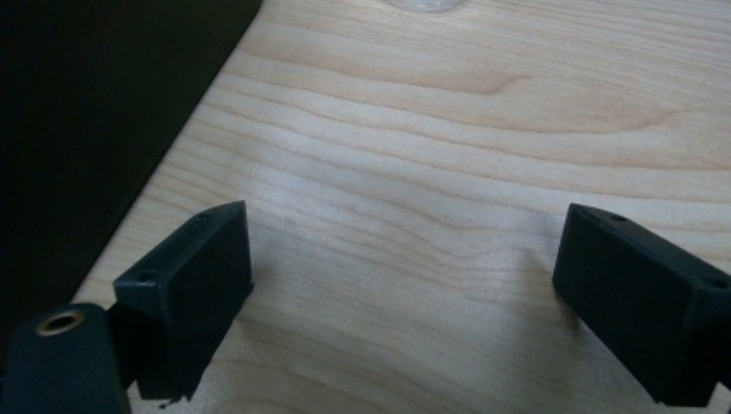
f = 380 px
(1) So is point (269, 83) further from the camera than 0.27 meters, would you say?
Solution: No.
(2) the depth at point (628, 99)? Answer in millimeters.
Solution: Roughly 128 millimeters.
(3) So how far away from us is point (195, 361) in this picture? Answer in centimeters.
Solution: Close to 6.7 centimeters.
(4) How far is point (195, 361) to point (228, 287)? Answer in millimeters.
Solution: Straight line: 16 millimeters.
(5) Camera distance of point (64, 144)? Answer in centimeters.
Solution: Point (64, 144) sits about 8.5 centimeters away.
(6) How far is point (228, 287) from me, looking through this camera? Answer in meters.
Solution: Estimated at 0.079 meters.
